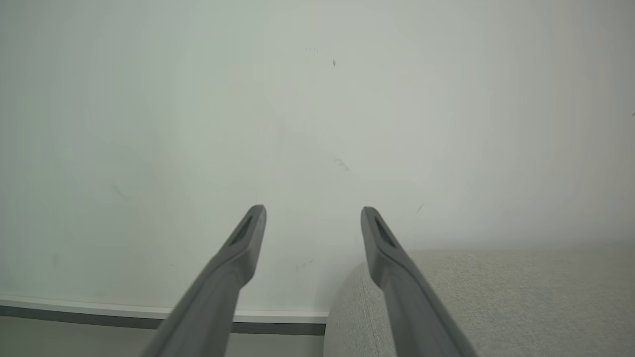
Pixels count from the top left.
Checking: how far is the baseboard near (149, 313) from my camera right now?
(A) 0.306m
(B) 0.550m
(B) 0.550m
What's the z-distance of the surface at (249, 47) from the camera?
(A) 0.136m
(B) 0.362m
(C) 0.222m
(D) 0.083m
(B) 0.362m
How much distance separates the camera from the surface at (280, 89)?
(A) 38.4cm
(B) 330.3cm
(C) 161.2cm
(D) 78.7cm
(A) 38.4cm
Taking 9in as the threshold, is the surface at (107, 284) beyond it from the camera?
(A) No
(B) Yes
(B) Yes
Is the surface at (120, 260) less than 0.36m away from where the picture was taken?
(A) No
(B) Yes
(A) No
